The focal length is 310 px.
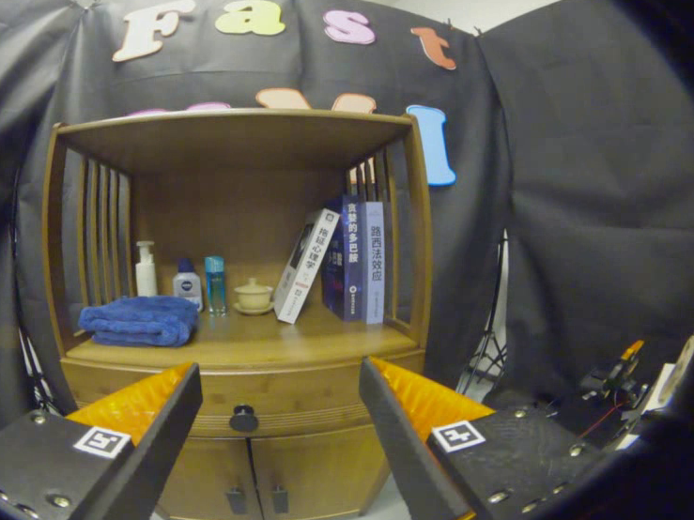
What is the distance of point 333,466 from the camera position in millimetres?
414

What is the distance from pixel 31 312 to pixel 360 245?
2.883 ft

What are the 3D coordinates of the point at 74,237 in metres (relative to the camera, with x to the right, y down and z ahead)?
(-0.669, -0.057, 0.542)

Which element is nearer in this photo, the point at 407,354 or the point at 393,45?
the point at 407,354

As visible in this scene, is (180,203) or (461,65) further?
(461,65)

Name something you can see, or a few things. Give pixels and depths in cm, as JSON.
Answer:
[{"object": "lid", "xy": [253, 286], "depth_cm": 61.3}, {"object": "wooden cabinet", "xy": [238, 460], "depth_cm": 36.0}, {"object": "countertop", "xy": [275, 339], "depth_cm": 47.6}, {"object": "small round dark knob", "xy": [243, 419], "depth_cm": 33.2}]

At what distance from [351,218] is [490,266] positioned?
2.416 feet

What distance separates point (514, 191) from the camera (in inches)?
42.38

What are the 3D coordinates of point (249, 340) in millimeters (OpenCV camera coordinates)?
(-153, 152, 466)

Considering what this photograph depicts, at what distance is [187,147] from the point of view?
0.455 metres

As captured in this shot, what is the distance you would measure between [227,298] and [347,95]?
2.524 feet

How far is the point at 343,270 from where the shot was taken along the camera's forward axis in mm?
586

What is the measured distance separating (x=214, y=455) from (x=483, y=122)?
1363 millimetres

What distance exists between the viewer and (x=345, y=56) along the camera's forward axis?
82.2 centimetres

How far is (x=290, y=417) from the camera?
37.9cm

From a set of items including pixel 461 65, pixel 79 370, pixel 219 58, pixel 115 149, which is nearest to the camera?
pixel 79 370

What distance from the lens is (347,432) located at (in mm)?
411

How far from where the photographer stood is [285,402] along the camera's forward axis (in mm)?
374
